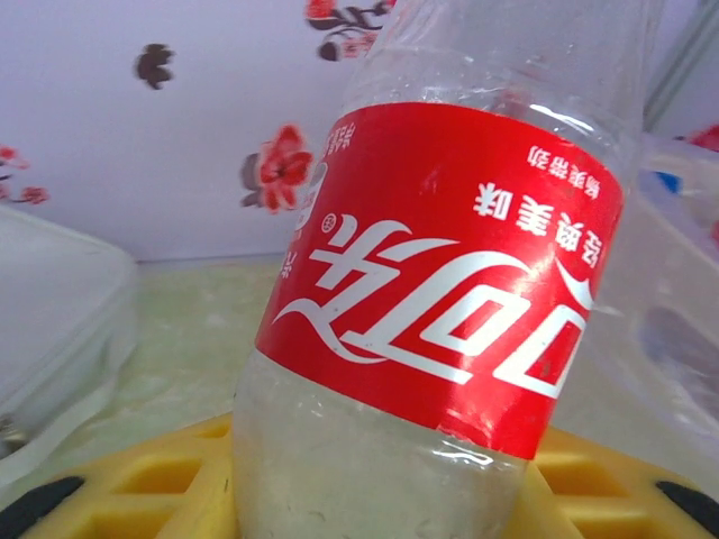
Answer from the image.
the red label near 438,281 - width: 5 centimetres.
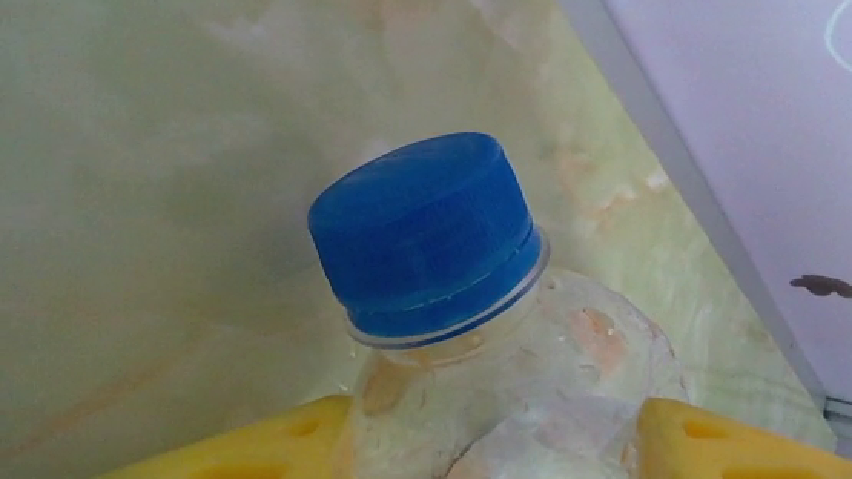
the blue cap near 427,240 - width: 3 centimetres.
